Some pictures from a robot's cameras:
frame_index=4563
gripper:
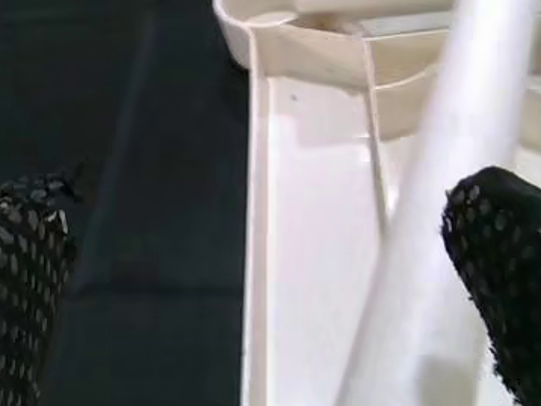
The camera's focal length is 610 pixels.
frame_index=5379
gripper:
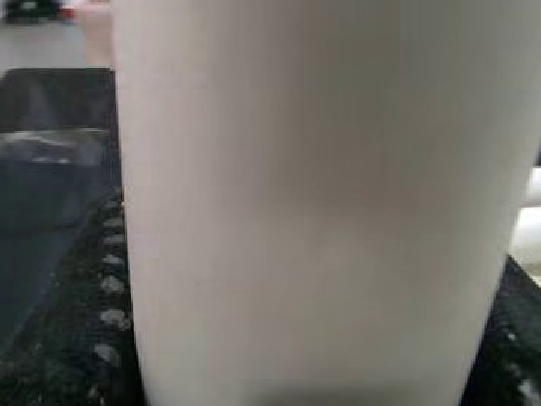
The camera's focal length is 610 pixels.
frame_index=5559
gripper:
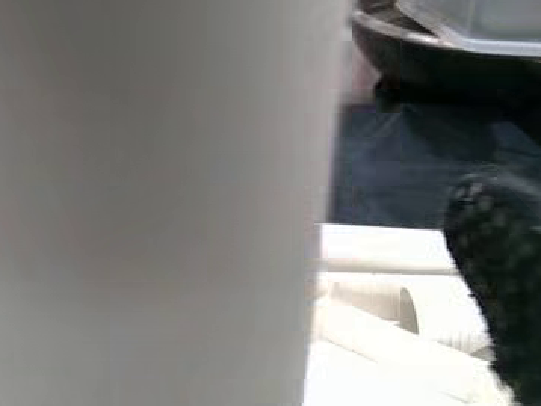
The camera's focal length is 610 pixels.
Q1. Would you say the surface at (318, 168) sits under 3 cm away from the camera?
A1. no

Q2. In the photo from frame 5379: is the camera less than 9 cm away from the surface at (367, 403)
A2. yes

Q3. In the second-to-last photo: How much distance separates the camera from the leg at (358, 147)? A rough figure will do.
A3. 5 cm

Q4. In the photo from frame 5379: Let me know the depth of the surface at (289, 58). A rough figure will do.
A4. 5 cm

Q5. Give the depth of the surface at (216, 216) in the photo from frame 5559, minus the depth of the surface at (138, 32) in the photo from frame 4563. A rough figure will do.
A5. -31 cm

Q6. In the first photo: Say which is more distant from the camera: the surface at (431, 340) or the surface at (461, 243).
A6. the surface at (431, 340)

